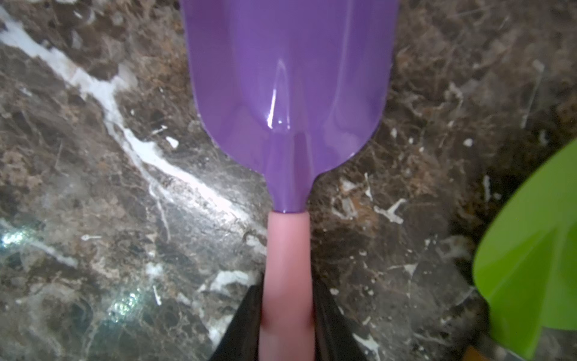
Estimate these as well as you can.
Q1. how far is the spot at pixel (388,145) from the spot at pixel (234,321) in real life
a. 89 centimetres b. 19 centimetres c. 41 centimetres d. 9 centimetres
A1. d. 9 centimetres

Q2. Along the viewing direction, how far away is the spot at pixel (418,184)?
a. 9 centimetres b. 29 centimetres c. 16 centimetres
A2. a. 9 centimetres

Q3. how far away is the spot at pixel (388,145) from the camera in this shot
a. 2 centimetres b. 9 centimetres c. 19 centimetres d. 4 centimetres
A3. b. 9 centimetres

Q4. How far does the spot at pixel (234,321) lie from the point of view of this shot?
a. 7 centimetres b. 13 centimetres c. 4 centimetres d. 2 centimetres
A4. a. 7 centimetres

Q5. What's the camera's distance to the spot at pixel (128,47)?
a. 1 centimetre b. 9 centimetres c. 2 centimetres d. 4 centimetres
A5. b. 9 centimetres

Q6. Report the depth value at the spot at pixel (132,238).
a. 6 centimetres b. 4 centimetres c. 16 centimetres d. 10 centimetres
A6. d. 10 centimetres

